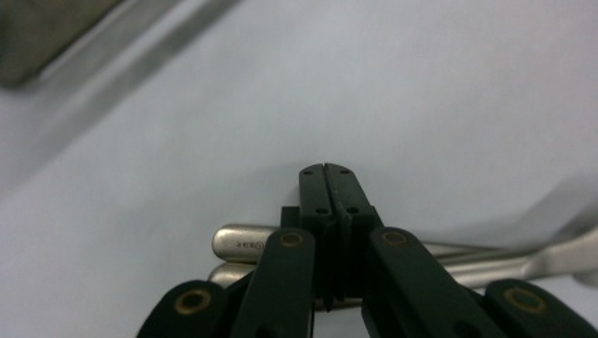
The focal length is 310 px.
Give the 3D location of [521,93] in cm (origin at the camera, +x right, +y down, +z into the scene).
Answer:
(8.3, -2.8, 11.3)

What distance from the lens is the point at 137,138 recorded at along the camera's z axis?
0.106m

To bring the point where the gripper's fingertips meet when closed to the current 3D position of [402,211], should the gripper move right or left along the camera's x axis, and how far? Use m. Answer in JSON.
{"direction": "right", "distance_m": 0.028}

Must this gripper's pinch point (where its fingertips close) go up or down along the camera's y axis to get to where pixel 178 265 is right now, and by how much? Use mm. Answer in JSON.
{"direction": "down", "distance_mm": 26}

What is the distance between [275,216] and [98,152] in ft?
0.214

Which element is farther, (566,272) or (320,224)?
(566,272)

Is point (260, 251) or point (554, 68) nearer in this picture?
point (260, 251)

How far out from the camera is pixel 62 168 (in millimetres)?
104

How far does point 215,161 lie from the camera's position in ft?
0.352

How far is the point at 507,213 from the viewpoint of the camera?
114 mm

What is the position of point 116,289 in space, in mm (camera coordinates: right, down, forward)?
(-63, 42, 105)

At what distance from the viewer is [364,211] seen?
2.96 inches

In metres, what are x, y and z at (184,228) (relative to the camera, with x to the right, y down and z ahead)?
(-0.040, 0.021, 0.107)

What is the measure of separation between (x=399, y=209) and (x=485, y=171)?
3.6cm

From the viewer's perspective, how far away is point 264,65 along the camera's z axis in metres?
0.108

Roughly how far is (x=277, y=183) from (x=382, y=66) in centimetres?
5.7

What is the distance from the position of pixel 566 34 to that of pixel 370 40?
75mm

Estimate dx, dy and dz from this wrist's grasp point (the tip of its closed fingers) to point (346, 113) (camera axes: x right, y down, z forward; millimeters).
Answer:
(7, -28, -4)

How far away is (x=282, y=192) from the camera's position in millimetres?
109

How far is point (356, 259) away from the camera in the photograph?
7.6 centimetres

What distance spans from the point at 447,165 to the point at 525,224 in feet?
0.124

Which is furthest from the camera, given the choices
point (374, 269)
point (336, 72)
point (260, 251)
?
point (336, 72)

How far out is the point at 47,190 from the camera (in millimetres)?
104

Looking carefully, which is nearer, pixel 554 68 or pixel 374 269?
pixel 374 269

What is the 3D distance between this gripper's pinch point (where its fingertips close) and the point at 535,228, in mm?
81

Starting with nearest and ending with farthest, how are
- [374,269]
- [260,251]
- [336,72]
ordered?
1. [374,269]
2. [260,251]
3. [336,72]

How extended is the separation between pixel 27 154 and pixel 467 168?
155 millimetres
